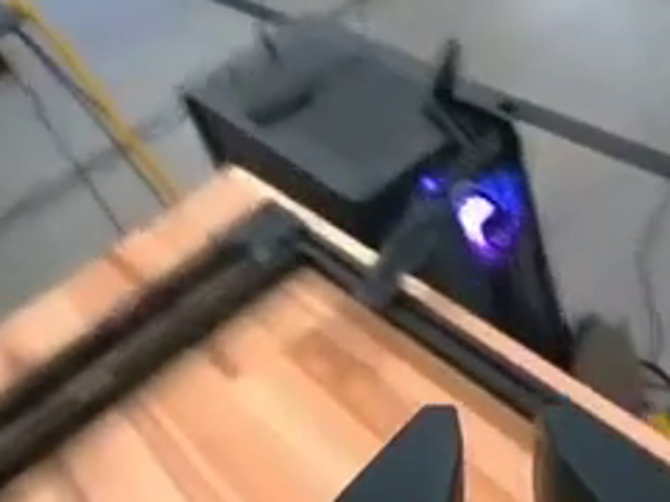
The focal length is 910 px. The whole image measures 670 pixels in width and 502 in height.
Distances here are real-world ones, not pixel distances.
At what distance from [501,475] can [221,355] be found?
24.2 centimetres

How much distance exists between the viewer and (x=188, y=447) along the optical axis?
0.613 metres

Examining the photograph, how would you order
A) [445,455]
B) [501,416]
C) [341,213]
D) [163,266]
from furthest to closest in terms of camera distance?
[341,213] > [163,266] > [501,416] > [445,455]

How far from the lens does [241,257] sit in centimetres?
73.6

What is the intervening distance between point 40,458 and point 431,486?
62.0 cm

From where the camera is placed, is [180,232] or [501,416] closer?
[501,416]

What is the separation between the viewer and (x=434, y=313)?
0.612 meters

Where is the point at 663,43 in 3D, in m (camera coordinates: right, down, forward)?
(0.905, -0.572, 2.445)

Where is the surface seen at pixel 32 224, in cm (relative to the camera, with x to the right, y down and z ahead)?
(-87.0, -7.3, 273.6)

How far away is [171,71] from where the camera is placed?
320.4cm

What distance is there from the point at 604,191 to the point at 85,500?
1681mm

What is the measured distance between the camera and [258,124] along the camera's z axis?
1.272 m

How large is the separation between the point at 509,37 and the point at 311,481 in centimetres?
236.3

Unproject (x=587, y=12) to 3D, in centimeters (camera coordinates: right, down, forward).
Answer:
(76.2, -71.5, 269.4)

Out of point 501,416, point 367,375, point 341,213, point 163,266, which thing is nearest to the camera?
point 501,416

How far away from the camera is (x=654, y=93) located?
7.512 feet

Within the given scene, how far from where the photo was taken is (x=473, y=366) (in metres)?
0.571

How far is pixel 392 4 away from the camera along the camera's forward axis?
3120 millimetres

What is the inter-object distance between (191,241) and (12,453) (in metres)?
0.227

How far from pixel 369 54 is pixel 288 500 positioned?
35.39 inches

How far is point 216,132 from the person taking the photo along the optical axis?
137.6cm

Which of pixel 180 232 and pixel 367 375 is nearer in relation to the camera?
pixel 367 375
